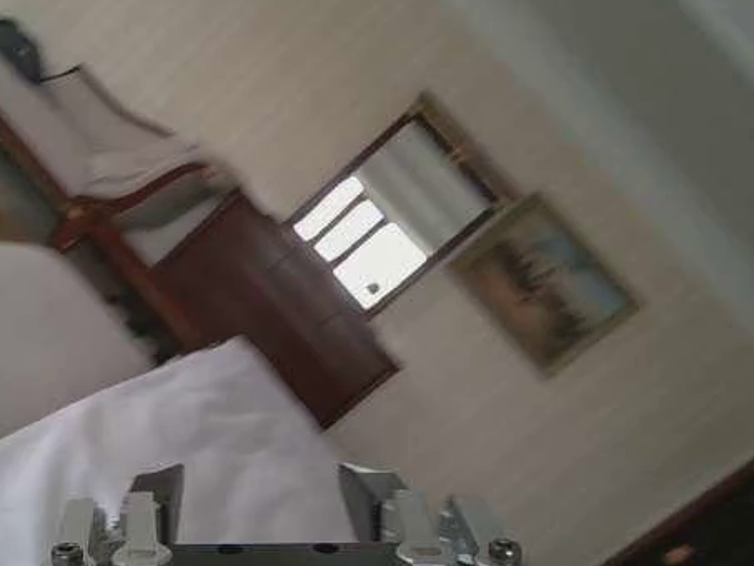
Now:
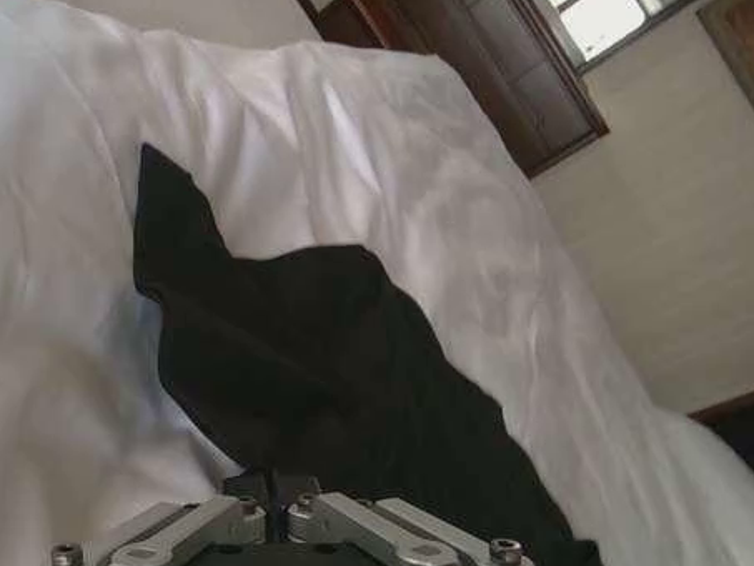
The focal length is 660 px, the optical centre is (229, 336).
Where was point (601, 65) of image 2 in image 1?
[384, 311]
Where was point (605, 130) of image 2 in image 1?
[397, 368]
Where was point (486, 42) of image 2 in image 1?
[286, 300]
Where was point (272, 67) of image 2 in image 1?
[27, 495]
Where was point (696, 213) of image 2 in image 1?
[488, 425]
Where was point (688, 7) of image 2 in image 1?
[442, 261]
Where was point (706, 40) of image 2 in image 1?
[458, 288]
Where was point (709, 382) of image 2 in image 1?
out of view
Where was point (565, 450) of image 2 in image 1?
out of view
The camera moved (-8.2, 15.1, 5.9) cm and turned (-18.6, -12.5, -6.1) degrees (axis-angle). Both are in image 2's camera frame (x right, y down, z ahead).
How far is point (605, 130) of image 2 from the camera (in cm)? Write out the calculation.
Match in image 1: (397, 368)
Lens distortion: small
With the camera's turn undone = (397, 368) rotated by (18.6, 12.5, 6.1) degrees = (580, 170)
Disparity in y = 170 − 130 = 40 px
Pixels from centre = 170 − 336 = -166 px
Depth = (focal length × move down − pixels from centre × move ahead) / disparity = (660 × 15.1 − (-166) × 5.9) / 40 = (9966 − (-979.4)) / 40 = 10945.4 / 40 = 273.6 cm
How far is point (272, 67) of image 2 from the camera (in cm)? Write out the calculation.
Match in image 1: (27, 495)
Lens distortion: small
With the camera's turn undone = (27, 495) rotated by (18.6, 12.5, 6.1) degrees = (177, 262)
Disparity in y = 262 − 67 = 195 px
Pixels from centre = 262 − 336 = -74 px
Depth = (focal length × move down − pixels from centre × move ahead) / disparity = (660 × 15.1 − (-74) × 5.9) / 195 = (9966 − (-436.6)) / 195 = 10402.6 / 195 = 53.3 cm
